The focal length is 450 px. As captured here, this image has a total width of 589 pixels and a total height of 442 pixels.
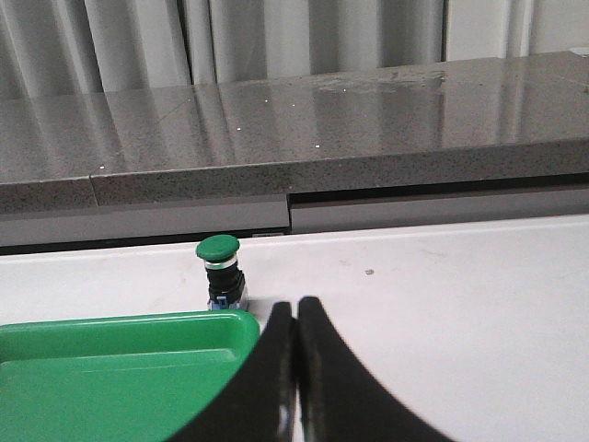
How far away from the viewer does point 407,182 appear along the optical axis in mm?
522

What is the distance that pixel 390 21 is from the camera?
1.055 m

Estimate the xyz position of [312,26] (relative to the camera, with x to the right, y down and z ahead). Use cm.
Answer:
(3.4, -43.8, 107.2)

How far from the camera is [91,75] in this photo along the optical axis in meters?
1.149

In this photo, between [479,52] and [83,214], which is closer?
[83,214]

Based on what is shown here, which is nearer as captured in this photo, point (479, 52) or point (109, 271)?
point (109, 271)

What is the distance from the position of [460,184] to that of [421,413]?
0.304 m

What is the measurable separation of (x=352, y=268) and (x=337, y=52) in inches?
30.25

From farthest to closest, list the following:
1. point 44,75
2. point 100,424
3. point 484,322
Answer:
point 44,75
point 484,322
point 100,424

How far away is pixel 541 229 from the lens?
516mm

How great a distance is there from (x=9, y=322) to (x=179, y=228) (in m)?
0.201

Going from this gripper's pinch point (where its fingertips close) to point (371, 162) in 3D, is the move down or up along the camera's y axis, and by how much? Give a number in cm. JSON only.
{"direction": "up", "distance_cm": 8.8}

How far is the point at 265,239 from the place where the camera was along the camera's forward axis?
1.845 feet

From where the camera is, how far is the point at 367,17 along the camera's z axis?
3.426 ft

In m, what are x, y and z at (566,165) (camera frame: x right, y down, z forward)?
(0.298, -0.051, 0.505)

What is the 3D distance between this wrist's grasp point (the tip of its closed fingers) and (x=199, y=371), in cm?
28.5

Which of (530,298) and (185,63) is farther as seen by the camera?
(185,63)

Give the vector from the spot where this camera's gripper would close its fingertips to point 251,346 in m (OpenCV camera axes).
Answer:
(-0.039, 0.079, 0.251)

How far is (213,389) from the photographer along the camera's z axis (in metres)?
0.351

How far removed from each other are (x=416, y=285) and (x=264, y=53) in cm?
81.1

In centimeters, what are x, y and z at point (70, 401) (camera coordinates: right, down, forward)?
(-17.9, 14.9, 35.7)

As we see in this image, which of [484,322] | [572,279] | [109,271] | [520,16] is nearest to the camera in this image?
[484,322]

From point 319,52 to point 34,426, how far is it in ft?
3.183

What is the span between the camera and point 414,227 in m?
0.552

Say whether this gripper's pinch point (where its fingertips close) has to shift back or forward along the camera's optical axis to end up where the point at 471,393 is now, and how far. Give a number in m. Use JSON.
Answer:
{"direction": "forward", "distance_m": 0.205}

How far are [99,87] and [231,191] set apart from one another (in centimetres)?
82.3

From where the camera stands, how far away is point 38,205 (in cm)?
54.9
